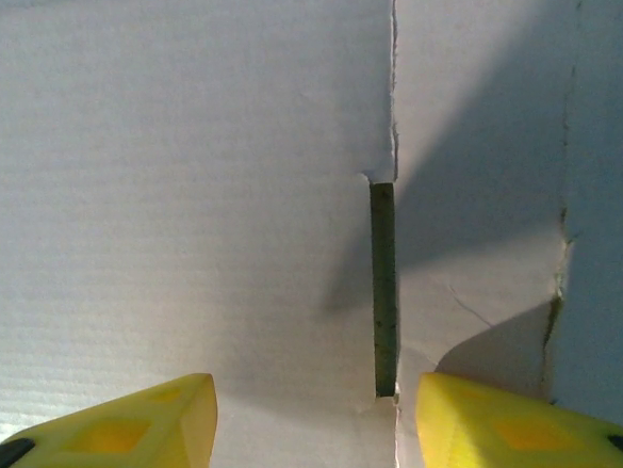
In this image, the depth of point (88,67) is roughly 0.105 m.
Between point (472,156) and point (63,351), the one lying at greater depth is point (63,351).
Point (390,322) sits 0.091 m from the camera.
Point (72,440) lies at roughly 0.064 m from the camera.
In camera coordinates, point (496,116) has a depth of 0.079 m.
